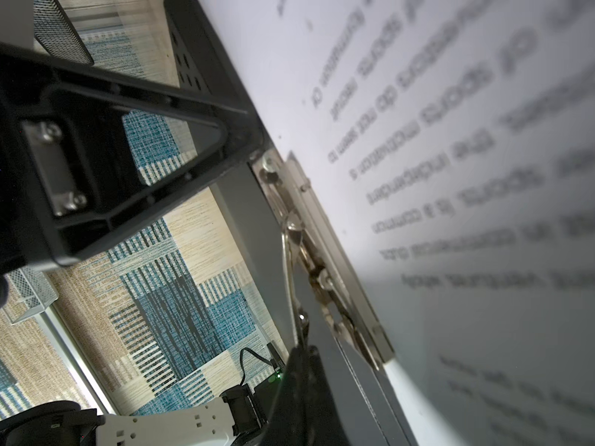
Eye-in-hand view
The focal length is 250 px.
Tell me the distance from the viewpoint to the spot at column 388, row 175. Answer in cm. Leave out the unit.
5

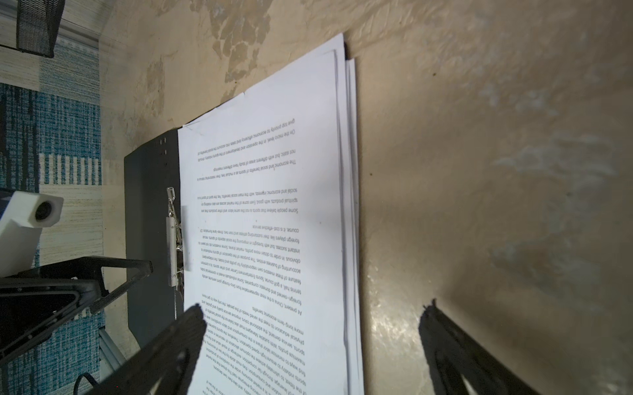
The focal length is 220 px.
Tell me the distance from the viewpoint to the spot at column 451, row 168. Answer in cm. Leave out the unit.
10

